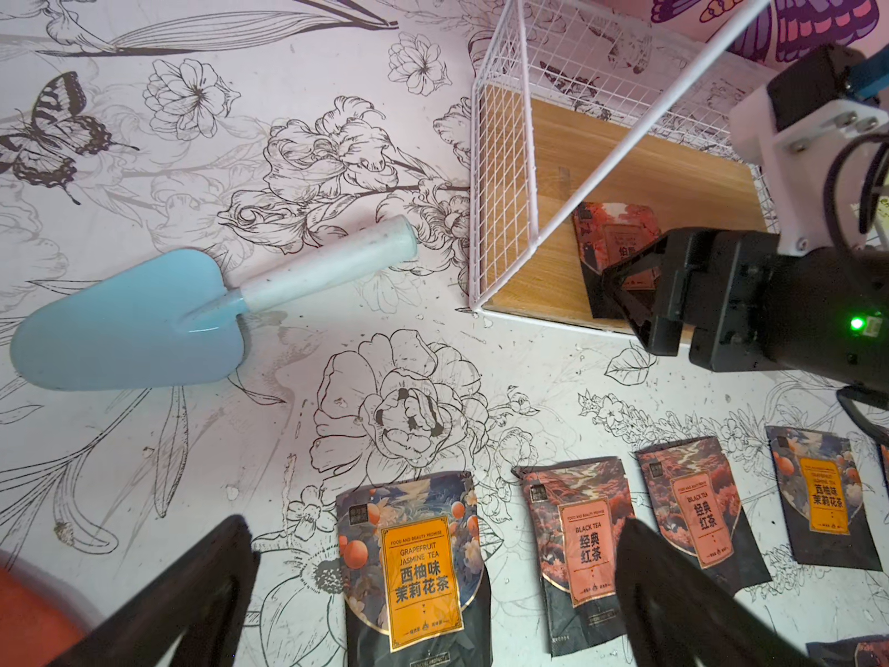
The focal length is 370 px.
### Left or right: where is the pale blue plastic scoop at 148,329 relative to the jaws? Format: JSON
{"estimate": "left"}

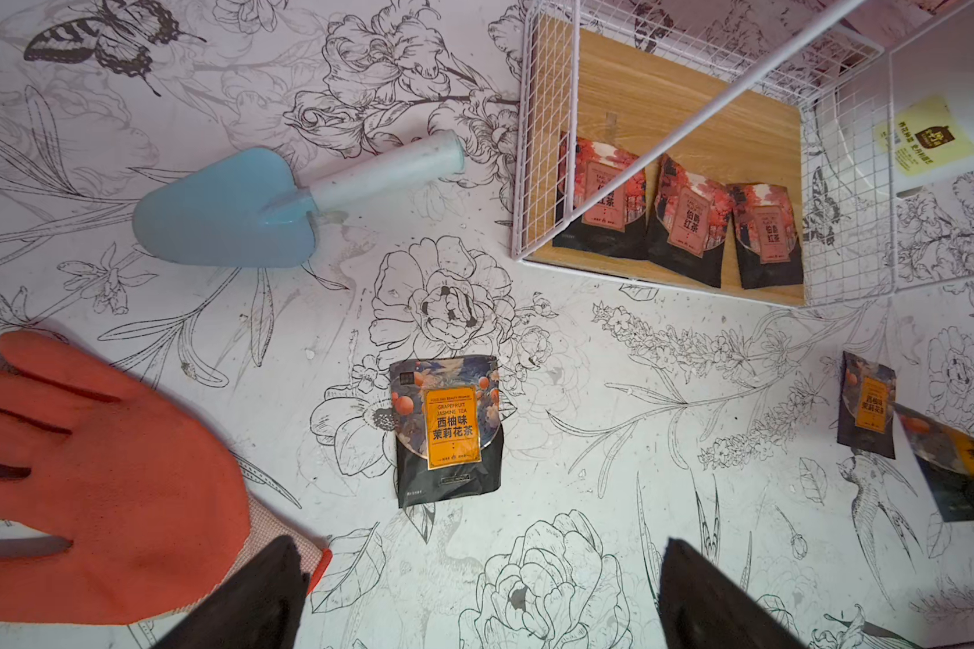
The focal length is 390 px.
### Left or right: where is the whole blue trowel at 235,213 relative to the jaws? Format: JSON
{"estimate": "left"}

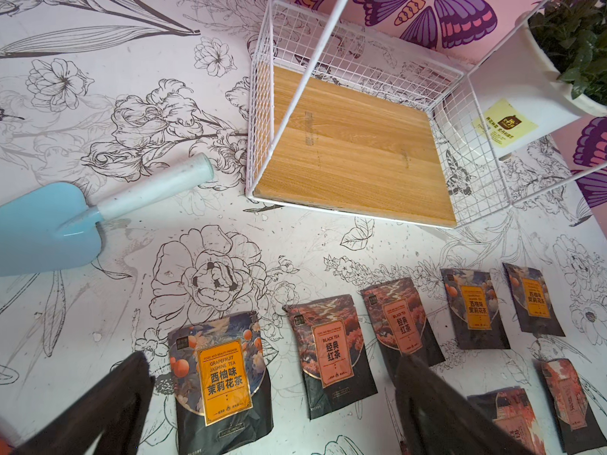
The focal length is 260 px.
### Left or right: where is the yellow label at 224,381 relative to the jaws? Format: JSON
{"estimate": "left"}

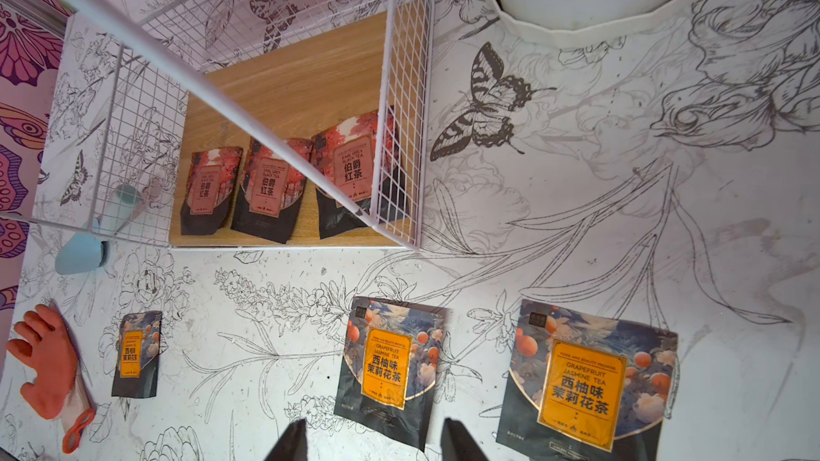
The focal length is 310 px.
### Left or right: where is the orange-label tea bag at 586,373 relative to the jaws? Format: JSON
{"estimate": "right"}

